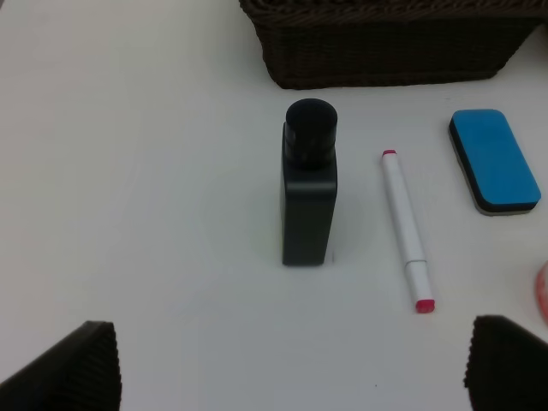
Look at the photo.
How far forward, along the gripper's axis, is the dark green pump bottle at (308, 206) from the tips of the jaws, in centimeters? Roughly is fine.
21 centimeters.
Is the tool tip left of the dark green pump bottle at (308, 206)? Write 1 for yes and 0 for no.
1
